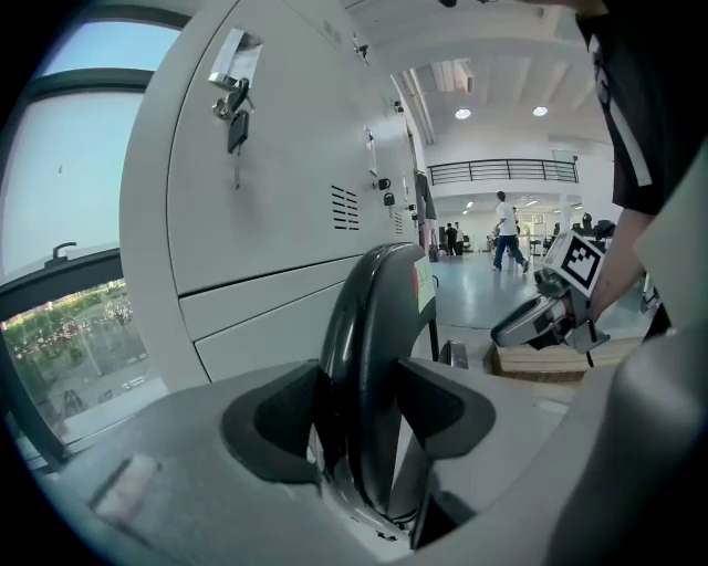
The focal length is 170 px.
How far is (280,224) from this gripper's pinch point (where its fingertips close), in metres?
0.13

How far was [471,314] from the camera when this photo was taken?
4.427ft

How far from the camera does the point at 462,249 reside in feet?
15.83

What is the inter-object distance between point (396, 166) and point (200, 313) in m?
0.58

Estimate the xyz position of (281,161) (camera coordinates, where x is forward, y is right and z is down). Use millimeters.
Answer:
(128, -68, -107)

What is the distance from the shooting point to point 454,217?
18.123 feet

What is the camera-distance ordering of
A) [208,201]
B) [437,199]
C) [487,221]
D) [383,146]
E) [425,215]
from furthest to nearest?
[437,199] > [487,221] > [425,215] > [383,146] > [208,201]

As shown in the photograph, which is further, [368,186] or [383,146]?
[383,146]

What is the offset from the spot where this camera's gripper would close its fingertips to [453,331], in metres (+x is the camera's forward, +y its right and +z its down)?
(1.083, 0.776, 0.372)

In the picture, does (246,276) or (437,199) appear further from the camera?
(437,199)

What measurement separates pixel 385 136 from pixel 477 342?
1.41 metres

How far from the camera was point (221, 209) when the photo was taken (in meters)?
0.09

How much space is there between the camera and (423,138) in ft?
16.63

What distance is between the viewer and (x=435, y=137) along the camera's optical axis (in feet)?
15.84

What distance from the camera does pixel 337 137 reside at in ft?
0.65

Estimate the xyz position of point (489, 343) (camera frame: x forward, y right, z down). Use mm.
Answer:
(1013, 1015, 493)

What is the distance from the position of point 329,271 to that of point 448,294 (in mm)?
2042

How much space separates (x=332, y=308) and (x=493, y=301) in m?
2.09

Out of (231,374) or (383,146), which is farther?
(383,146)

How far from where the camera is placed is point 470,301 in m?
1.62

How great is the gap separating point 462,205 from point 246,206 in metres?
7.00

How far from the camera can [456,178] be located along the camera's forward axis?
201.68 inches

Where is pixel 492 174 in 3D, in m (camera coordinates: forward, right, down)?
(4.328, 4.881, -3.700)

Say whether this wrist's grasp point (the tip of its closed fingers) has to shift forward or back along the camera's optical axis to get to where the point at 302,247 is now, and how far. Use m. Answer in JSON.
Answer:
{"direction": "forward", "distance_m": 0.051}

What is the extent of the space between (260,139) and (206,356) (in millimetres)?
173

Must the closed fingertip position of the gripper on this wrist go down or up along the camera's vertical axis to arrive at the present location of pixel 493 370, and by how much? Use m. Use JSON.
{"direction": "down", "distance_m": 0.579}

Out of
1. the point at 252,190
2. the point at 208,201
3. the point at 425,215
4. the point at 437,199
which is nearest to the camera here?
the point at 208,201
